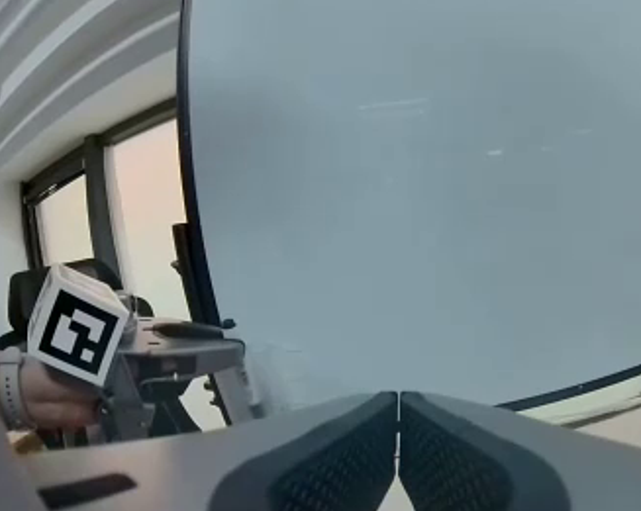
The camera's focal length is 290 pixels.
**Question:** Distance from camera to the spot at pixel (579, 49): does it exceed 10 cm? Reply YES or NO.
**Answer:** YES

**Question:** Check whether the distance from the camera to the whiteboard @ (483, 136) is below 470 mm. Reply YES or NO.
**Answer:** YES

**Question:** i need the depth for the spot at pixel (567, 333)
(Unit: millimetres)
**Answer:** About 298 mm from the camera.

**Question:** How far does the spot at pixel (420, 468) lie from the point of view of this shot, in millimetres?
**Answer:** 78 mm, roughly.

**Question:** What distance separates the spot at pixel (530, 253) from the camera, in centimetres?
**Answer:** Its depth is about 30.1 cm.

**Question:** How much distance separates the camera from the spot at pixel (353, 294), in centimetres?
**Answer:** Looks like 36.4 cm.

